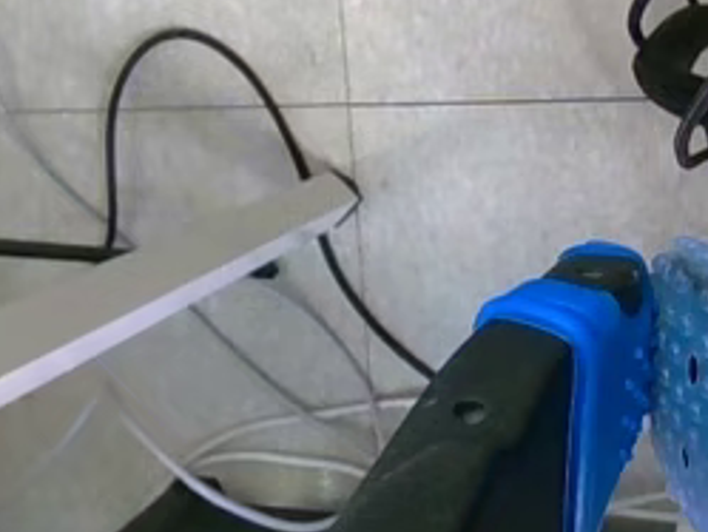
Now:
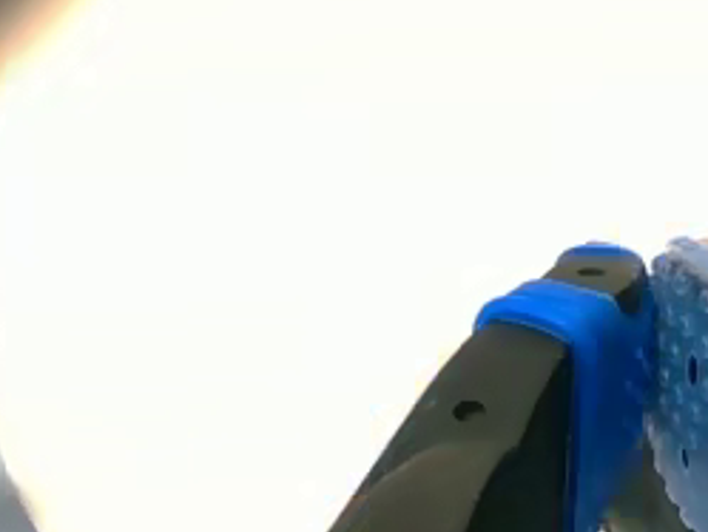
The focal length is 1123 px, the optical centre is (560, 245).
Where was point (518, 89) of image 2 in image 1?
out of view
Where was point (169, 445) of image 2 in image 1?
out of view
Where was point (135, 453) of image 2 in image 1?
out of view
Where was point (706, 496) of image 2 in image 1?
on the gripper
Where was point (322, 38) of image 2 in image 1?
out of view
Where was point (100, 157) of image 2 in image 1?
out of view
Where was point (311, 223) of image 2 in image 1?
out of view
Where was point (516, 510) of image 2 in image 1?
on the gripper
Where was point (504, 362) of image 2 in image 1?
on the gripper
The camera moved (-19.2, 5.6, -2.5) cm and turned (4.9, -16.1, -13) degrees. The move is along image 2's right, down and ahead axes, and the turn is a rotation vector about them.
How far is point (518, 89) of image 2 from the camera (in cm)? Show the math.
Same point in image 1: out of view, so can't triangulate
Depth ≈ 20.4 cm
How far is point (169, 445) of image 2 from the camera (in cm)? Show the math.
Same point in image 1: out of view, so can't triangulate
Depth ≈ 25.9 cm
